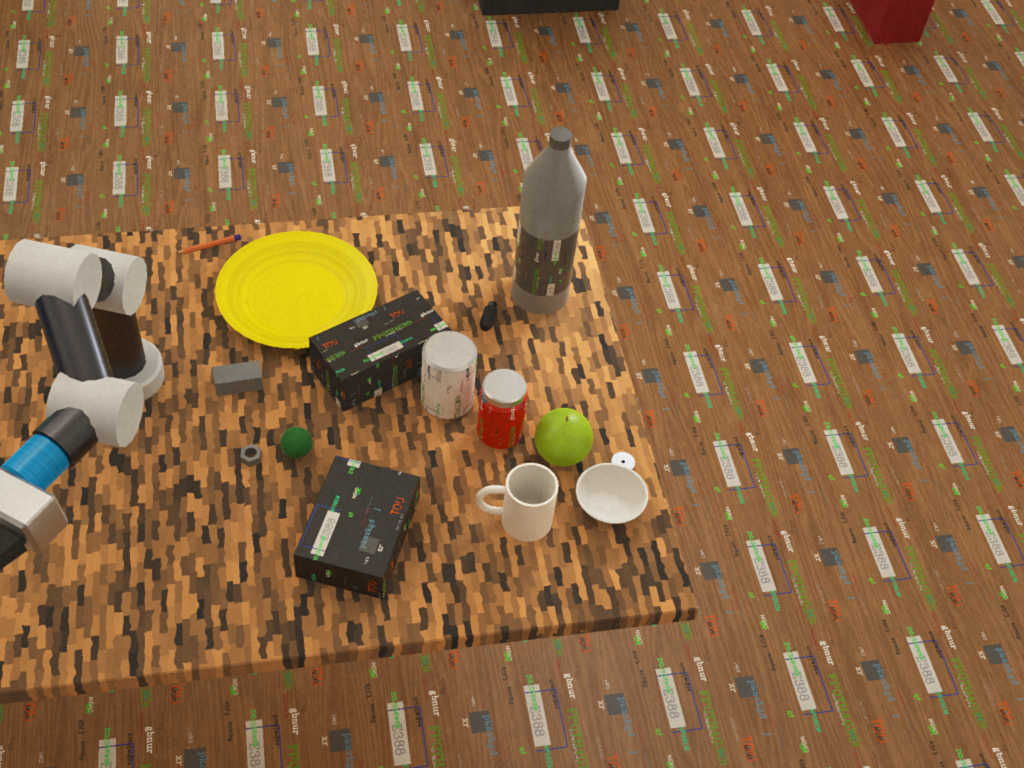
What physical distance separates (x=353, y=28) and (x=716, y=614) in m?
1.94

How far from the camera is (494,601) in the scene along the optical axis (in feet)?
5.38

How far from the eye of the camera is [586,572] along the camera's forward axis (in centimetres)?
167.5

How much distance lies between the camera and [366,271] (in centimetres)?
195.1

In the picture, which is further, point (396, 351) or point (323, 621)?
point (396, 351)

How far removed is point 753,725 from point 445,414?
93.7cm

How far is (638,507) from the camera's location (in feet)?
5.66

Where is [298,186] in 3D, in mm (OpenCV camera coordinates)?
(-512, -474, 3117)

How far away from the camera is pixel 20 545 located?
136.6 cm

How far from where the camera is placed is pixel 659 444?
106.68 inches

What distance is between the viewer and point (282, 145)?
3.21 metres

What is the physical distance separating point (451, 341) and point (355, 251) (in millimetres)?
300

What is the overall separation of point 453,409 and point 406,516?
0.20m

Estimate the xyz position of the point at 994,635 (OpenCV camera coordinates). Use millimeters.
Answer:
(921, 480, 2481)

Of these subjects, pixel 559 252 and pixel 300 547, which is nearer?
pixel 300 547

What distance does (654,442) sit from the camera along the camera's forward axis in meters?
2.71

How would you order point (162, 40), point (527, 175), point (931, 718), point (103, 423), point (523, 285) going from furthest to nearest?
point (162, 40), point (931, 718), point (523, 285), point (527, 175), point (103, 423)
